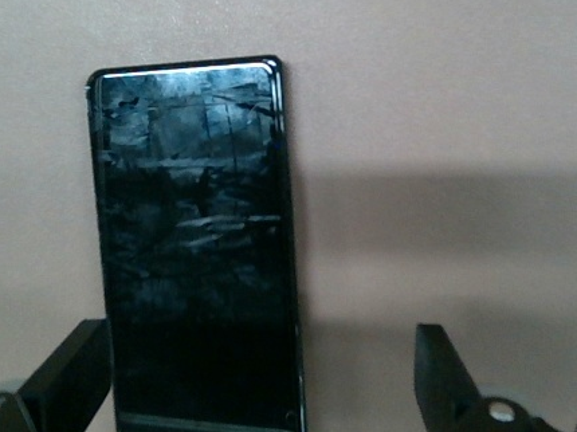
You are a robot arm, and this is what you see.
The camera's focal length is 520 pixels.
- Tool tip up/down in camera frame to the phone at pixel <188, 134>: up
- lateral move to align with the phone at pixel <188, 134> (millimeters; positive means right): -29
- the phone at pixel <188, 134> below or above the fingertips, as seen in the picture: above
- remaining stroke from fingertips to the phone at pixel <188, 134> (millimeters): 30
